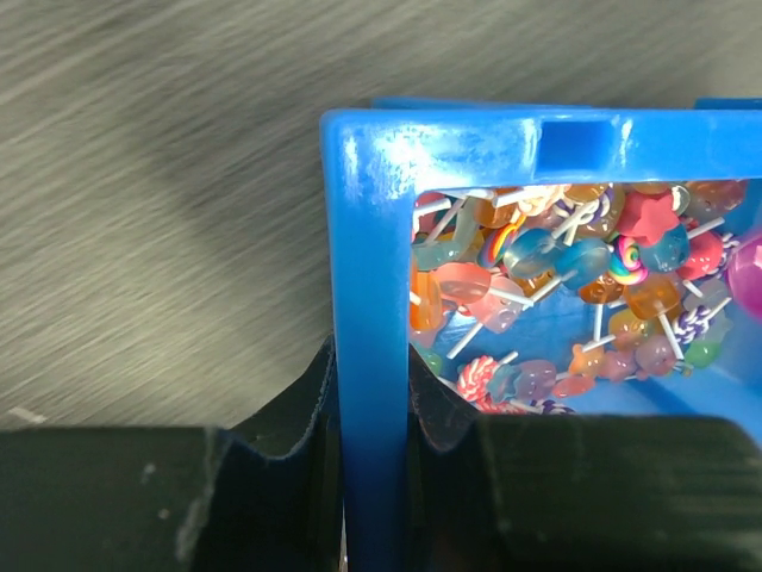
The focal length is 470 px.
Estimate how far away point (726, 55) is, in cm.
21.9
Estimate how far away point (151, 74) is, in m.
0.141
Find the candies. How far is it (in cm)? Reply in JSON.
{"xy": [584, 259], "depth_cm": 19.5}
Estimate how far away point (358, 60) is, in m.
0.161
